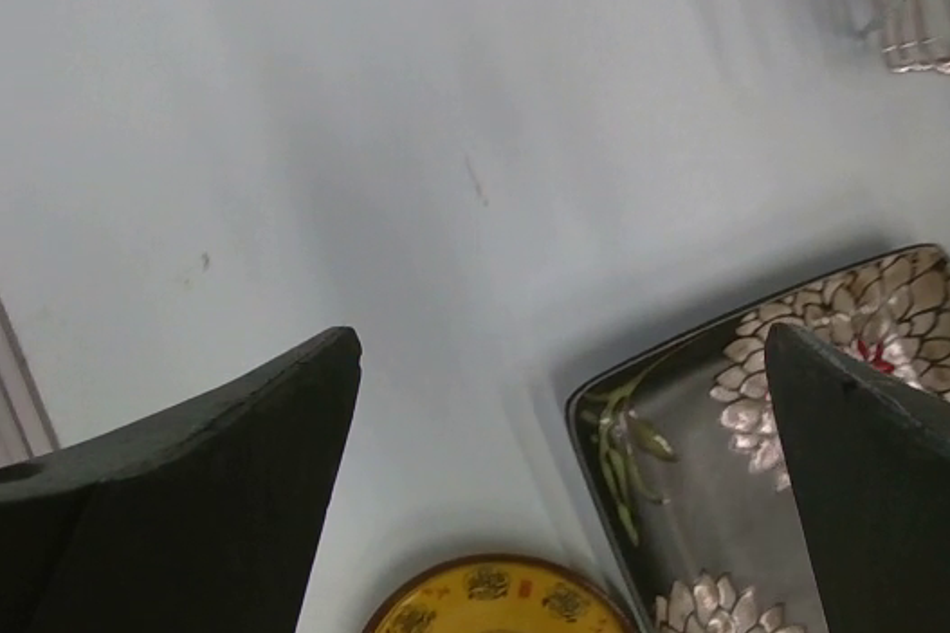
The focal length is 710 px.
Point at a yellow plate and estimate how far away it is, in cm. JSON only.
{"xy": [500, 632], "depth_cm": 34.9}
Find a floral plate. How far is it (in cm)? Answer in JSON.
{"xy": [707, 478], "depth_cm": 33.8}
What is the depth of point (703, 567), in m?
0.338
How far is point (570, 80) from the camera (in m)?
0.339
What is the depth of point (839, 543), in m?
0.111
